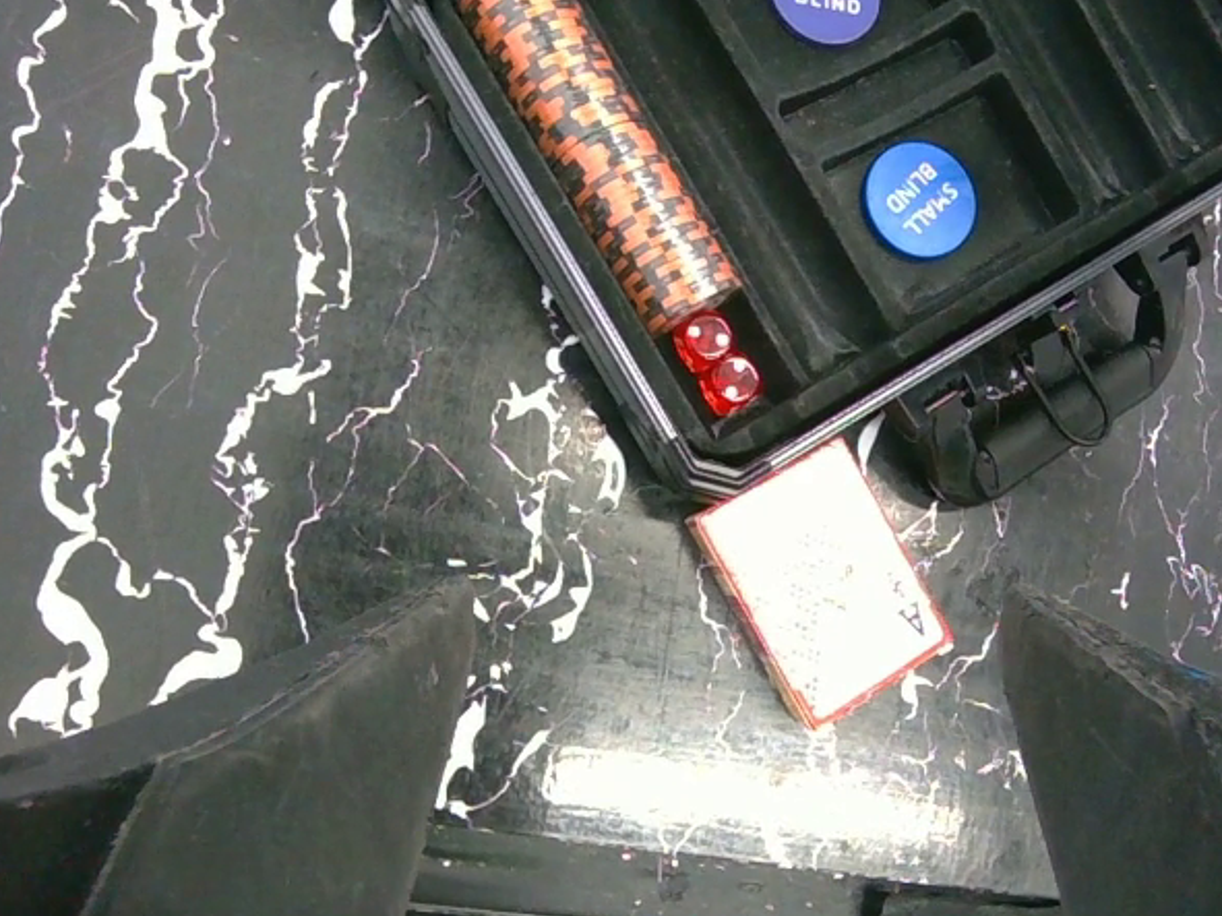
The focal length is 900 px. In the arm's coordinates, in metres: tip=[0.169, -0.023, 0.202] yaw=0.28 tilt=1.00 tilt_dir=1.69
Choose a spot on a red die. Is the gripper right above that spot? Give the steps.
Red die: at (706, 338)
Spot straight below the gripper: (609, 590)
Gap right in the picture ≈ 0.029 m
Gap up in the picture ≈ 0.090 m
Picture right, in the arm's axes = (cos(yaw), sin(yaw)) = (cos(0.28), sin(0.28)) = (0.961, 0.276)
Picture up, in the arm's axes = (-sin(yaw), cos(yaw)) = (-0.276, 0.961)
Move = gap right × picture right + gap up × picture up = 0.029 × (0.961, 0.276) + 0.090 × (-0.276, 0.961) = (0.003, 0.094) m
New position = tip + move = (0.169, -0.023) + (0.003, 0.094) = (0.172, 0.071) m
Length of the move = √(0.003² + 0.094²) = 0.094 m
Lined up (within 0.02 m)? 0.094 ≥ 0.02, so no
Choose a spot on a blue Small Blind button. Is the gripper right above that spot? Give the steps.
Blue Small Blind button: at (919, 182)
Spot straight below the gripper: (609, 590)
Gap right in the picture ≈ 0.119 m
Gap up in the picture ≈ 0.165 m
Picture right, in the arm's axes = (cos(yaw), sin(yaw)) = (cos(0.28), sin(0.28)) = (0.961, 0.276)
Picture up, in the arm's axes = (-sin(yaw), cos(yaw)) = (-0.276, 0.961)
Move = gap right × picture right + gap up × picture up = 0.119 × (0.961, 0.276) + 0.165 × (-0.276, 0.961) = (0.069, 0.191) m
New position = tip + move = (0.169, -0.023) + (0.069, 0.191) = (0.238, 0.168) m
Length of the move = √(0.069² + 0.191²) = 0.203 m
Lined up (within 0.02 m)? 0.203 ≥ 0.02, so no
